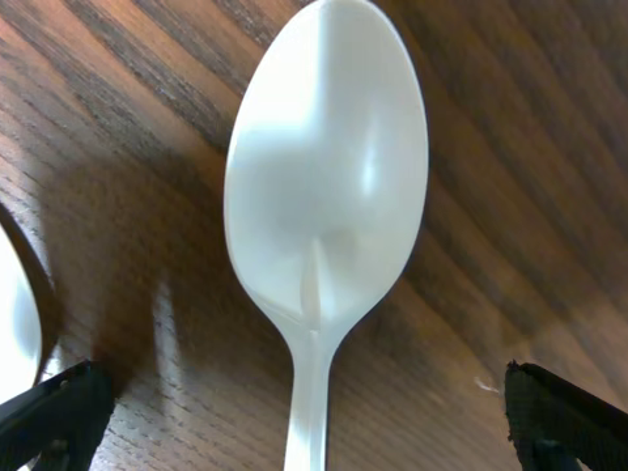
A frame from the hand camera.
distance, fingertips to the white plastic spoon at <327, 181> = 4.6 centimeters
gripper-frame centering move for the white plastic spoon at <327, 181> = 0.6 centimeters right, then 4.5 centimeters up
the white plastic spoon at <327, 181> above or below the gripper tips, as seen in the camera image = above
